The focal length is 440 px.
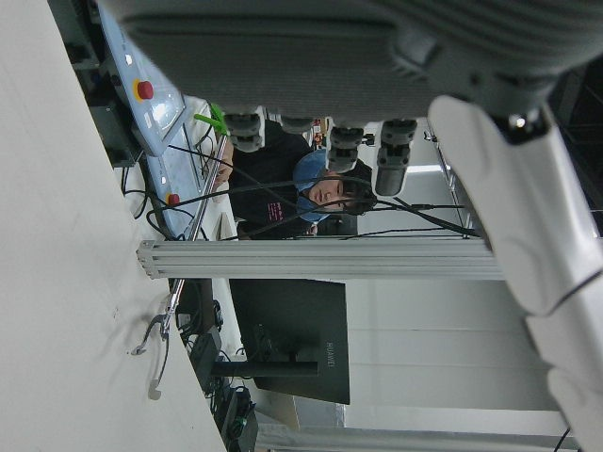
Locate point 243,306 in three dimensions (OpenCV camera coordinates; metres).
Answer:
(-0.166, 0.230, 1.213)

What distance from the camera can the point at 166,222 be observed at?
964mm

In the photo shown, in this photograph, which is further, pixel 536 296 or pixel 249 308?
pixel 249 308

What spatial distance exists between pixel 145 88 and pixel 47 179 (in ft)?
0.795

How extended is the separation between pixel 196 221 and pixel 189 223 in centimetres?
2.9

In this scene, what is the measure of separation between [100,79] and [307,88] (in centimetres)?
69.2

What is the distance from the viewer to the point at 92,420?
1.979 ft

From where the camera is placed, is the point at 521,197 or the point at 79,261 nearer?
the point at 521,197

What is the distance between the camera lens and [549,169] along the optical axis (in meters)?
0.076

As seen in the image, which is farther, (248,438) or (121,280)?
(248,438)

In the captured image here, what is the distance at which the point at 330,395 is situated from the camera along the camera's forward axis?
1360 millimetres

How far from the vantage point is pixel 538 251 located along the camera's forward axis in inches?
3.17

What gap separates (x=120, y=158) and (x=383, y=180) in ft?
2.100

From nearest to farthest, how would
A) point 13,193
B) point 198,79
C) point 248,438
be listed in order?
point 198,79, point 13,193, point 248,438

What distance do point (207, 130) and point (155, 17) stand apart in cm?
124.7

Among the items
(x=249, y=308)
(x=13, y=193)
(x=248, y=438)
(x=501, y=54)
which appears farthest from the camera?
(x=248, y=438)

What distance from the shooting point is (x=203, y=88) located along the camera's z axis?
0.300 ft

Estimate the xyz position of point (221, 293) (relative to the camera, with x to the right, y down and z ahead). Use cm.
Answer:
(-26.6, 22.7, 142.5)

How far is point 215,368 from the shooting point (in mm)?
1211

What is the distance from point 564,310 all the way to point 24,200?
0.539 m

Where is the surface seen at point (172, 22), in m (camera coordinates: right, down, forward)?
(-0.023, -0.036, 0.077)

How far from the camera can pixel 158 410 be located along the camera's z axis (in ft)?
2.615

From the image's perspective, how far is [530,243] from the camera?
8.1 cm
